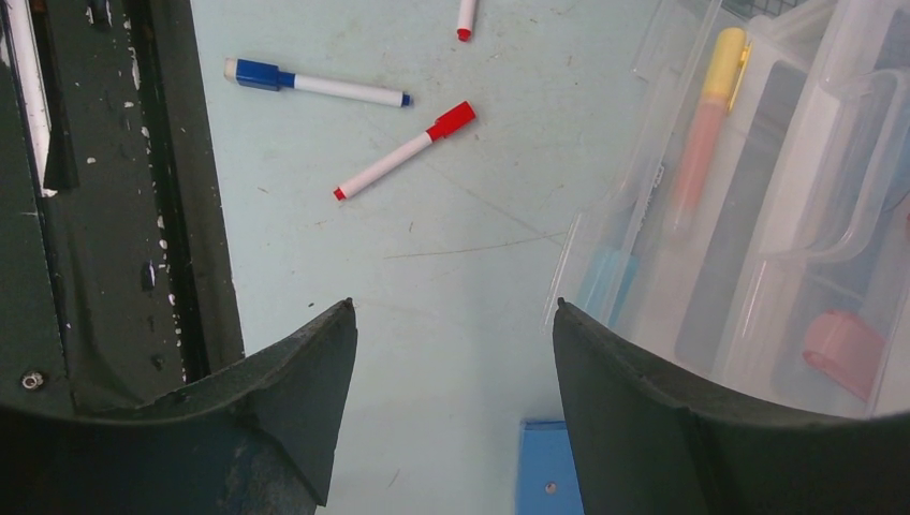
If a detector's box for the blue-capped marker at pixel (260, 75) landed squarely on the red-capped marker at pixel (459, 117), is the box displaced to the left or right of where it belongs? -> right
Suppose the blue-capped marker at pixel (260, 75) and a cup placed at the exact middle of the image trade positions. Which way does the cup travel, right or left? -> left
